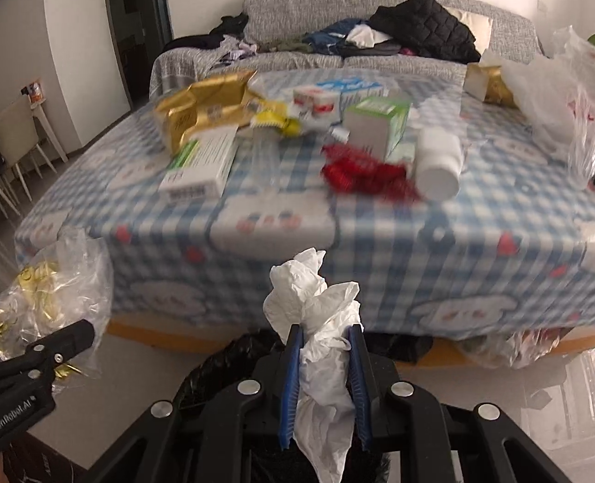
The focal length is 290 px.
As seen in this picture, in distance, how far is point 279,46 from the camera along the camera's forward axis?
1.314m

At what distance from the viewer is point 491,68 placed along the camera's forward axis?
39.1cm

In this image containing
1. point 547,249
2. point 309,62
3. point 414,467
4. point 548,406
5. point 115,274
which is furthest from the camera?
point 309,62

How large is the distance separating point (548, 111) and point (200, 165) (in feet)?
1.452

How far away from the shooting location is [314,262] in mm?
140

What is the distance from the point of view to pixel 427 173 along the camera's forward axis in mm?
197

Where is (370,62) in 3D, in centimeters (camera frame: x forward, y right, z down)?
(98.2, 27.6, -75.0)

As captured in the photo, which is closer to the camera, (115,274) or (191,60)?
(115,274)

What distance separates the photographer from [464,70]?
92.7cm

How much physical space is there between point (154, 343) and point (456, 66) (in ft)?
4.843

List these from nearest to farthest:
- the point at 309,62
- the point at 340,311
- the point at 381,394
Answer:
the point at 381,394
the point at 340,311
the point at 309,62

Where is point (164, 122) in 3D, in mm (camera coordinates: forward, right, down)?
(301, -165, -147)

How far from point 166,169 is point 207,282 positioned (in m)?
0.152

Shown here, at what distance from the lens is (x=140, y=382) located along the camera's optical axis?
589mm

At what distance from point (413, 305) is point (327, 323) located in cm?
17.5

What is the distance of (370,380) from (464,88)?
65.0 centimetres

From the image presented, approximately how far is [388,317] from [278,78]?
0.570m

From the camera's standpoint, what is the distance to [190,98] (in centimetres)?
31.1

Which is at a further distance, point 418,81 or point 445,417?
point 418,81

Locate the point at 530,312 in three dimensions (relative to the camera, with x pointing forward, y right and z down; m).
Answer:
(0.236, 0.263, 0.076)

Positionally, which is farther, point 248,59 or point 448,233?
point 248,59

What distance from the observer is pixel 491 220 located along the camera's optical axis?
0.194 metres

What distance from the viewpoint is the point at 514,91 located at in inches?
11.92
